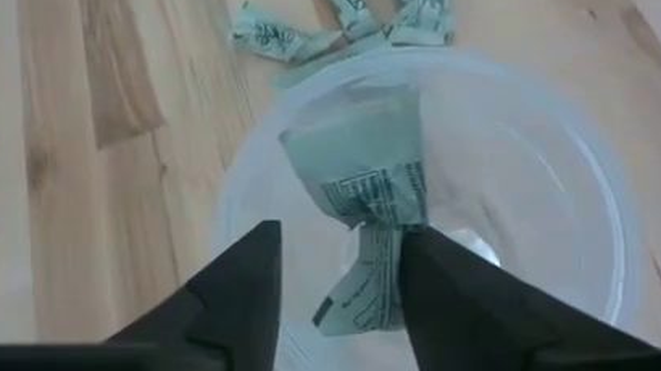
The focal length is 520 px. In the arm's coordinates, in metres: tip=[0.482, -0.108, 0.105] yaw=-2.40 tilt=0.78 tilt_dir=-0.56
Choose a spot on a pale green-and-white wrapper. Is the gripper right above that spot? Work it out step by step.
Pale green-and-white wrapper: at (361, 187)
Where the gripper would land: (386, 297)
Offset right in the image ≈ 0.006 m (as if seen from straight overhead; perspective puts the point's pixel left of the landing spot)
Offset up in the image ≈ 0.009 m
Image right, in the arm's axes = (cos(yaw), sin(yaw)) = (cos(-2.40), sin(-2.40)) = (-0.737, -0.675)
Image up, in the arm's axes = (-sin(yaw), cos(yaw)) = (0.675, -0.737)
Move = offset right × image right + offset up × image up = 0.006 × (-0.737, -0.675) + 0.009 × (0.675, -0.737) = (0.002, -0.011) m
Goal = tip + move = (0.482, -0.108) + (0.002, -0.011) = (0.484, -0.119) m
Distance to move = √(0.002² + (-0.011)²) = 0.011 m
Lined up (within 0.02 m)? 0.011 < 0.02, so yes
